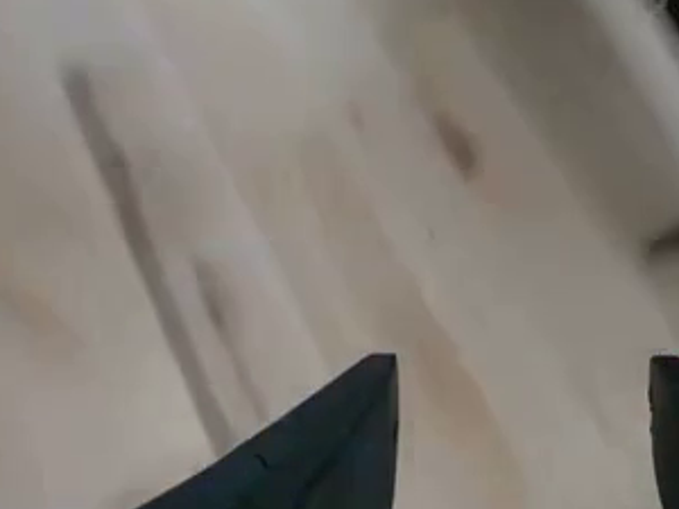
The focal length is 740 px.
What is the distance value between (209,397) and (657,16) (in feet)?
0.985

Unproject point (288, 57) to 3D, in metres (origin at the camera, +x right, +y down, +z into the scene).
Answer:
(-0.020, -0.085, 0.322)

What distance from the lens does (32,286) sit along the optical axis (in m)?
0.258

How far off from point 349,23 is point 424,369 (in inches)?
6.63

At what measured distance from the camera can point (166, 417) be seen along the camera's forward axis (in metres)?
0.241

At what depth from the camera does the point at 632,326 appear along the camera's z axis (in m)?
0.275

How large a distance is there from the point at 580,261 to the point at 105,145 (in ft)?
0.619

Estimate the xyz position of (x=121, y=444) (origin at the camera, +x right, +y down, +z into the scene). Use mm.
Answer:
(-65, 58, 235)

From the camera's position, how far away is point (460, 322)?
267 millimetres

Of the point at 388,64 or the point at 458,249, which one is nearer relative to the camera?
the point at 458,249

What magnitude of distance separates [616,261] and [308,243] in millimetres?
126

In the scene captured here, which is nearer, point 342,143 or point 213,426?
point 213,426

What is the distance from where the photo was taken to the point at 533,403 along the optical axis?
255 mm

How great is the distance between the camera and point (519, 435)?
24.8 cm

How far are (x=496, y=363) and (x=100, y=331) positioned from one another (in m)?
0.135

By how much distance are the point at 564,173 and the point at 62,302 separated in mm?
202

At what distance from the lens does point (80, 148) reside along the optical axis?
28.7 centimetres

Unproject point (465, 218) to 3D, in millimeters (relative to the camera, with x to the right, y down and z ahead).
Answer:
(51, -15, 291)

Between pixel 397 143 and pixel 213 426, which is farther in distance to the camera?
pixel 397 143

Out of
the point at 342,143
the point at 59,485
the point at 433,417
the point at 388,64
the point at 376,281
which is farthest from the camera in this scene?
the point at 388,64

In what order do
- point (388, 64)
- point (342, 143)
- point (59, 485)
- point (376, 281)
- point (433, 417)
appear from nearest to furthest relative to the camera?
point (59, 485) → point (433, 417) → point (376, 281) → point (342, 143) → point (388, 64)

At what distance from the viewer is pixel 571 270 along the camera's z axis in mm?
284

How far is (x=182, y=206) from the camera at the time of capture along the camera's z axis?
0.916ft
